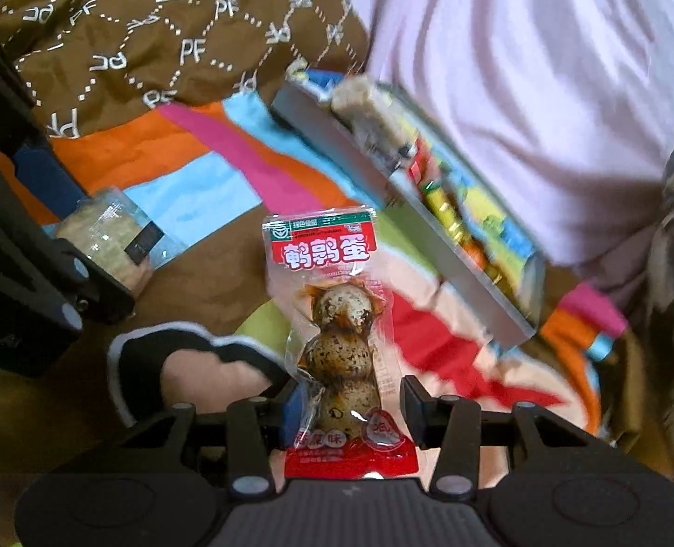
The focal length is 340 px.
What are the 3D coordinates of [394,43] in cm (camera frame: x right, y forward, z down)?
(8.4, 45.4, -36.6)

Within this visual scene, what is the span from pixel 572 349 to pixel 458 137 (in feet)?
1.136

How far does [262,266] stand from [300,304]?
88 millimetres

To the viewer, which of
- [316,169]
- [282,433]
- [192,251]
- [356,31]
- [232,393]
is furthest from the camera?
[356,31]

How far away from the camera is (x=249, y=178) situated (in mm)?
260

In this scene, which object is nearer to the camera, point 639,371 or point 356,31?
point 639,371

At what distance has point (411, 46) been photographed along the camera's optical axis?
45.3 cm

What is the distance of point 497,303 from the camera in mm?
289

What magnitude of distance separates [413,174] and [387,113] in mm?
68

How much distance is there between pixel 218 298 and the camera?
0.214 m

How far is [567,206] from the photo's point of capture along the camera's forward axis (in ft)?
1.573

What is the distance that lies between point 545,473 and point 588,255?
591mm

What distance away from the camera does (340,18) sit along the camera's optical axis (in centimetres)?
37.6

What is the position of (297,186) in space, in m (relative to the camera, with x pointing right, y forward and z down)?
(-0.033, 0.282, -0.072)

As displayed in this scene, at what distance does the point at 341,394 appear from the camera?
0.428 ft

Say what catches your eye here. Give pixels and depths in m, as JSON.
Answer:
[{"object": "egg pouch", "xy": [336, 331], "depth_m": 0.149}, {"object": "tray", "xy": [397, 196], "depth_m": 0.300}, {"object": "wrapped pastry", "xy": [107, 243], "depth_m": 0.119}]

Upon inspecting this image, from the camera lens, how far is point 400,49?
1.498 ft

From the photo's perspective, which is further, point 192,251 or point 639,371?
point 639,371
